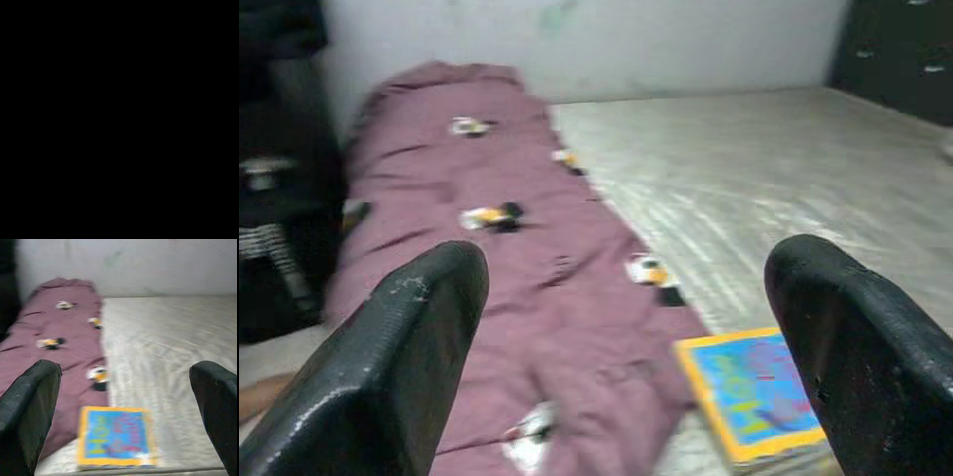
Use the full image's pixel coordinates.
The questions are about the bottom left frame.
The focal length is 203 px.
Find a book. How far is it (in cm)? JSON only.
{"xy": [117, 437], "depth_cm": 49.9}
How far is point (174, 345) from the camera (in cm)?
90.4
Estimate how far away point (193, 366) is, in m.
0.103
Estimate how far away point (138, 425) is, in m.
0.529
